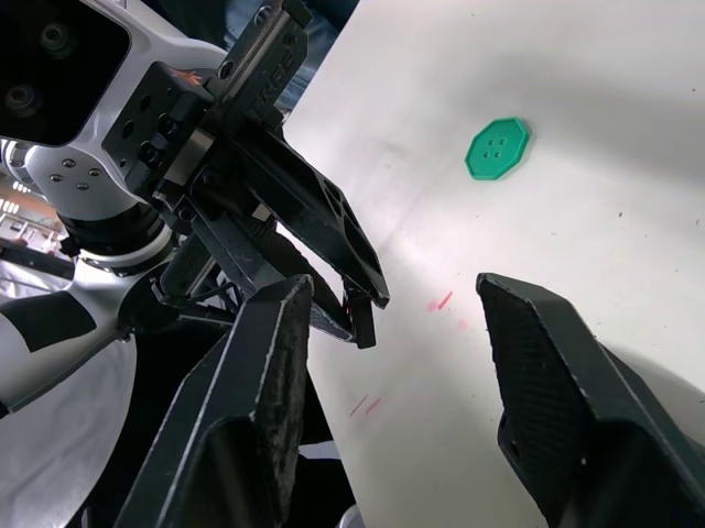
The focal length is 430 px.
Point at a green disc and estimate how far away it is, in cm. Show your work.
Position in the image: (498, 147)
Edges: (469, 170), (524, 127)
Size in pixels = sqrt((524 - 469)^2 + (170 - 127)^2) = 70 px
Actual size ≈ 4.4 cm
Depth = focal length * actual size / size in pixels = 430 * 4.4 / 70 = 27.0 cm
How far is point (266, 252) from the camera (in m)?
0.119
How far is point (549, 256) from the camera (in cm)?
23.1
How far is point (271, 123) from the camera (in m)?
0.140
